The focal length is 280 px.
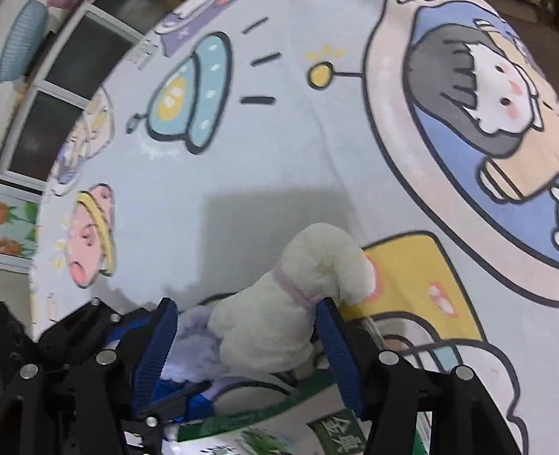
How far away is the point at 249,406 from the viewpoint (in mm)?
158

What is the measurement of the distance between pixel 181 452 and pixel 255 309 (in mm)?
133

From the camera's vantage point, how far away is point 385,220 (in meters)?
0.14

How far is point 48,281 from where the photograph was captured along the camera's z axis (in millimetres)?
375

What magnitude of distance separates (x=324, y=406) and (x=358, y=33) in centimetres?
24.2

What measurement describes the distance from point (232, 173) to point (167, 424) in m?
0.20

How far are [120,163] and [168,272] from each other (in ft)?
0.58

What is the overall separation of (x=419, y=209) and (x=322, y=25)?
0.565 feet

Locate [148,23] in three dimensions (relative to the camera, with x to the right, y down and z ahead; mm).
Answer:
(-696, -1168, 1140)

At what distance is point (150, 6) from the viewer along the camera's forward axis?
3.579 ft

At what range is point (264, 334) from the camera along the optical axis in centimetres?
12.8

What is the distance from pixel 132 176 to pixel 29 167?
4.270ft

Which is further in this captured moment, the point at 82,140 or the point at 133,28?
the point at 133,28

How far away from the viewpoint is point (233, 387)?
0.17 metres

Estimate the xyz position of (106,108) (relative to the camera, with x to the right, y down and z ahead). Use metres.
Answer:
(-0.290, -0.208, 0.380)

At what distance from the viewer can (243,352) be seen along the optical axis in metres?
0.13

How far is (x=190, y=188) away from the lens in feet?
0.73

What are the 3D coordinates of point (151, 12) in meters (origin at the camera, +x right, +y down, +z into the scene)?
(-0.681, -1.240, 1.117)

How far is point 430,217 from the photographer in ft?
0.43

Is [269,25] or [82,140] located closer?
[269,25]

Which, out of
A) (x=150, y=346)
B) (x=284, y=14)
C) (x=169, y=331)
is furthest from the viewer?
(x=284, y=14)

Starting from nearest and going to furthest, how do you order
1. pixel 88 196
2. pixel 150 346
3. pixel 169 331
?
1. pixel 150 346
2. pixel 169 331
3. pixel 88 196

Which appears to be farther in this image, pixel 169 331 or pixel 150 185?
pixel 150 185
